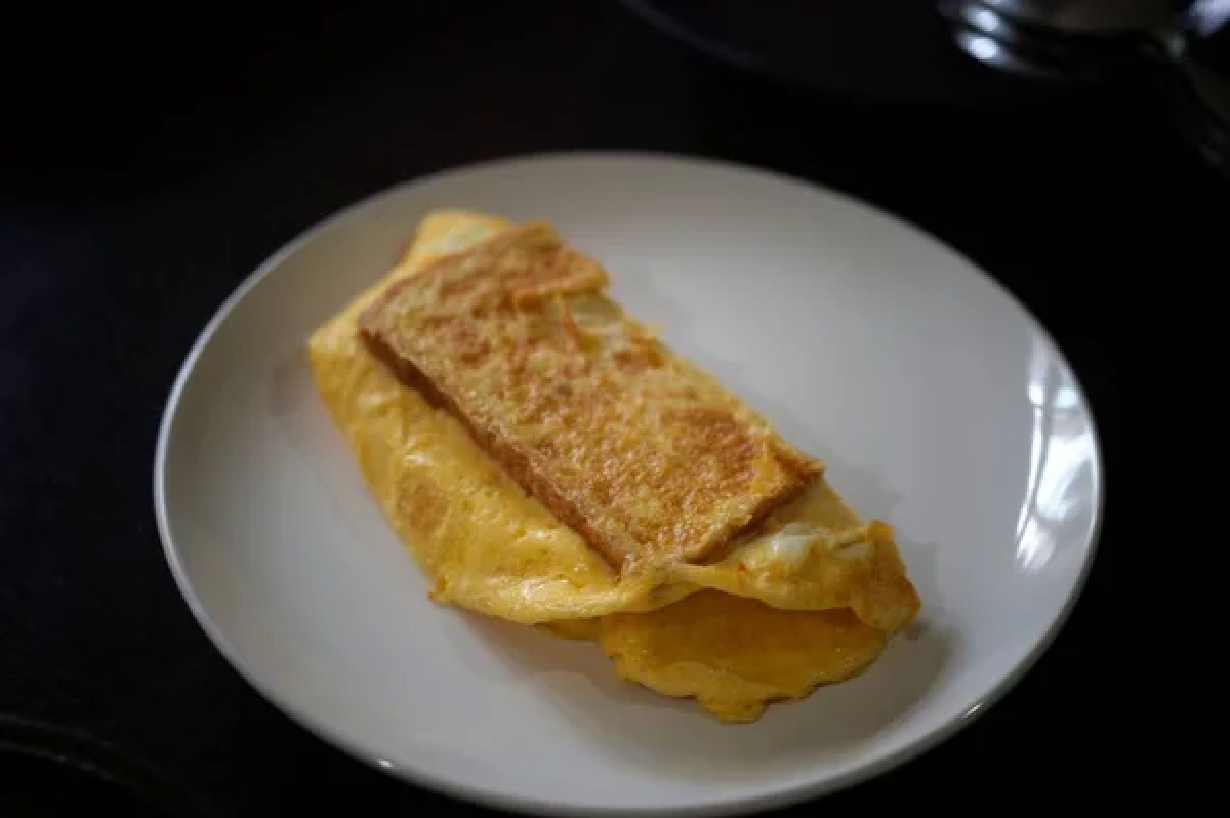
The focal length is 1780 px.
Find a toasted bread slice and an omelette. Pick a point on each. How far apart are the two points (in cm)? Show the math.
Toasted bread slice: pixel (585, 400), depth: about 45.3 cm
Omelette: pixel (570, 585), depth: about 42.0 cm
Gap in the image plane: about 4.4 cm
Depth gap = 45.3 - 42.0 = 3.3 cm
Total distance = sqrt(gap in the image plane^2 + depth gap^2) = sqrt(4.4^2 + 3.3^2) = 5.5 cm
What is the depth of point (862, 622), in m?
0.42
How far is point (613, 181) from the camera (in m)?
0.54
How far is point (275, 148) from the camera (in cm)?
59.3
